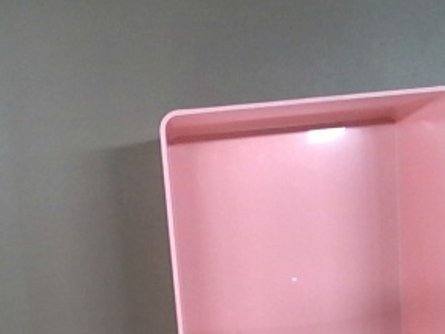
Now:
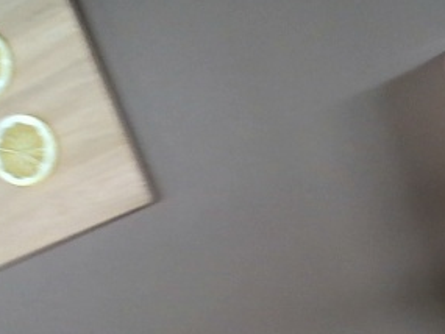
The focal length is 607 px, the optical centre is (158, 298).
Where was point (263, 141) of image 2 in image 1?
[8, 165]
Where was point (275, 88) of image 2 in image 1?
[28, 125]
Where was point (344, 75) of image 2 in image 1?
[84, 132]
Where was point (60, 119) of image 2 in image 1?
out of view
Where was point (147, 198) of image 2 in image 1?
out of view
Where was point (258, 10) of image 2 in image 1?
[28, 57]
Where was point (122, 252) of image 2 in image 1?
out of view
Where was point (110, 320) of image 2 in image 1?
out of view
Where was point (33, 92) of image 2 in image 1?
out of view
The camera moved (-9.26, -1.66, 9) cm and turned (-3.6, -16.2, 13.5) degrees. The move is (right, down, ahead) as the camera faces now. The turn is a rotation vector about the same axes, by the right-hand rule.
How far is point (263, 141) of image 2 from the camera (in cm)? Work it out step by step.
Match in image 1: (8, 165)
Lens distortion: small
Without the rotation = (8, 165) rotated by (3.6, 16.2, -13.5) degrees = (150, 148)
Disparity in x = 150 - 263 = -113 px
Pixels from centre = 150 - 158 = -8 px
Depth = (focal length · move right - pixels from centre · move ahead) / disparity = (607 · (-9.26) - (-8) · 9) / (-113) = (-5620.82 - (-72)) / (-113) = -5548.82 / (-113) = 49.1 cm
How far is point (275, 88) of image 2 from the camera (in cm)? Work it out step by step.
Match in image 1: (28, 125)
Lens distortion: small
Without the rotation = (28, 125) rotated by (3.6, 16.2, -13.5) degrees = (159, 104)
Disparity in x = 159 - 275 = -116 px
Pixels from centre = 159 - 158 = 1 px
Depth = (focal length · move right - pixels from centre · move ahead) / disparity = (607 · (-9.26) - 1 · 9) / (-116) = (-5620.82 - 9) / (-116) = -5629.82 / (-116) = 48.5 cm
